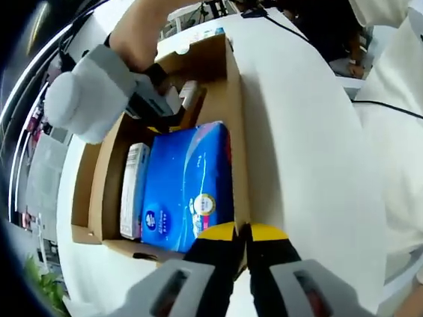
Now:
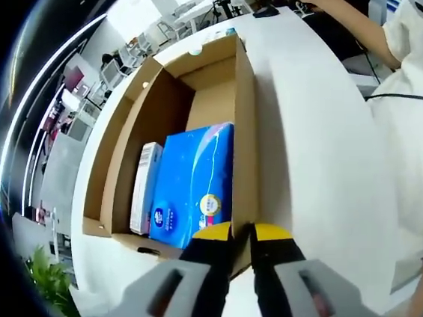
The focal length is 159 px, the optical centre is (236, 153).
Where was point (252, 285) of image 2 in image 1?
[248, 285]
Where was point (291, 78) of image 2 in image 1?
[279, 78]
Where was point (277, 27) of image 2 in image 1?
[265, 27]
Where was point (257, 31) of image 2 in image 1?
[244, 31]
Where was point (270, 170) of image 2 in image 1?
[259, 171]
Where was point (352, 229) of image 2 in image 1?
[345, 226]
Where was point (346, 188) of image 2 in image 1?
[337, 186]
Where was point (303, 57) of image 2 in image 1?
[291, 56]
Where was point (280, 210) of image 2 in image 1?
[271, 211]
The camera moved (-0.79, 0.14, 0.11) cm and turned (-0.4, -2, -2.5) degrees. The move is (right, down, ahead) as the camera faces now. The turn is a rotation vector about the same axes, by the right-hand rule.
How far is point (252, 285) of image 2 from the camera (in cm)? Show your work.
In image 1: (248, 285)
Lens distortion: too large to triangulate
Depth by eye ≈ 14.5 cm
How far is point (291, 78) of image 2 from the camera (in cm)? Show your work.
In image 1: (279, 78)
Lens distortion: too large to triangulate
Depth by eye ≈ 25.8 cm
